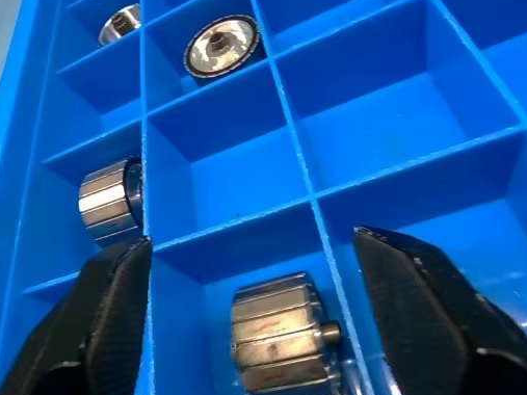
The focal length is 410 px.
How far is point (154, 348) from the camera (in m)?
0.11
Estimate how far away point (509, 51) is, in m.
0.14
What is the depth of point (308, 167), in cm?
12.1
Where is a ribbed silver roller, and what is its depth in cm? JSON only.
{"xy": [287, 344], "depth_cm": 10.4}
